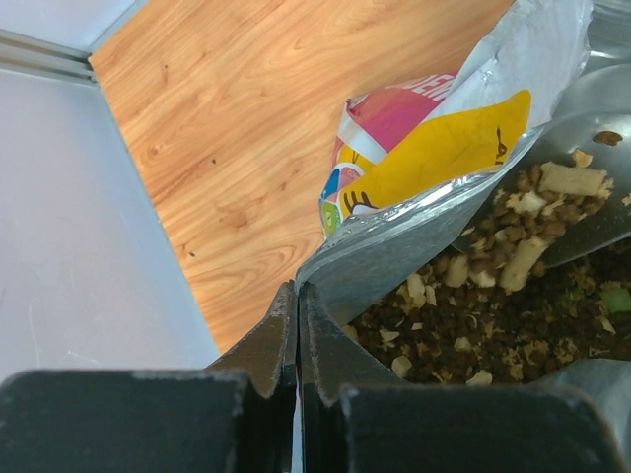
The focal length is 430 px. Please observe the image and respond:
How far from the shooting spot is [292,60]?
433mm

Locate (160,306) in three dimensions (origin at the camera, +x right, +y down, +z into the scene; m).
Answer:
(-0.194, 0.088, 0.526)

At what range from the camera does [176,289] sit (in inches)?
21.37

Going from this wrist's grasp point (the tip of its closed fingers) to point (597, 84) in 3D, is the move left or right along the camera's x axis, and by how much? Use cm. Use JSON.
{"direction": "right", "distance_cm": 10.5}

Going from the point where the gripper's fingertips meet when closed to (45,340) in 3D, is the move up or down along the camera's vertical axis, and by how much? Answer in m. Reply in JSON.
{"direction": "down", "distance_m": 0.081}

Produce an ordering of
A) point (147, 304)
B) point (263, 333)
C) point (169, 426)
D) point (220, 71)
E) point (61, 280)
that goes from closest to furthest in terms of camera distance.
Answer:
1. point (169, 426)
2. point (263, 333)
3. point (61, 280)
4. point (220, 71)
5. point (147, 304)

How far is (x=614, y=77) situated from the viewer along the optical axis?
15.0 centimetres

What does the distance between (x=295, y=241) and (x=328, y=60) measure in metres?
0.19

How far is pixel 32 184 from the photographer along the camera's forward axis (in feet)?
1.47

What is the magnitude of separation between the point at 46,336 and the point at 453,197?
417 millimetres

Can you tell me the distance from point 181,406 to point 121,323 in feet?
1.63

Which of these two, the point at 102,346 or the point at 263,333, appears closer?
the point at 263,333

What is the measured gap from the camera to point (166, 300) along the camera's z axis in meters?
0.53

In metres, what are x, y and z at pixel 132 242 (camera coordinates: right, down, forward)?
(-0.232, 0.008, 0.532)

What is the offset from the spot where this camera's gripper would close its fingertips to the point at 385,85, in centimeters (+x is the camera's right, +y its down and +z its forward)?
(7.0, -16.0, 25.2)

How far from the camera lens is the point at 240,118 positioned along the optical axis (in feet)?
1.53

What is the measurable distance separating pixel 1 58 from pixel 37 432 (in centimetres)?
59.4

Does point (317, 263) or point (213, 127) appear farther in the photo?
point (213, 127)

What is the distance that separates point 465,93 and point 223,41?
14.33 inches

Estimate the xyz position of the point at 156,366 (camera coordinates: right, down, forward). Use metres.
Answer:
(-0.185, 0.151, 0.487)

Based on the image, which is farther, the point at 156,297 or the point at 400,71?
the point at 156,297

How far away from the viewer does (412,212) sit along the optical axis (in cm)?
13.5

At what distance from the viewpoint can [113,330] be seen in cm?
46.3

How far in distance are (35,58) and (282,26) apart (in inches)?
12.33

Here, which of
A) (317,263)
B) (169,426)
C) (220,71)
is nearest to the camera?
(169,426)

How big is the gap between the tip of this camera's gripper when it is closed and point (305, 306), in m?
0.03

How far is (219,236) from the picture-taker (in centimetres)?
50.2
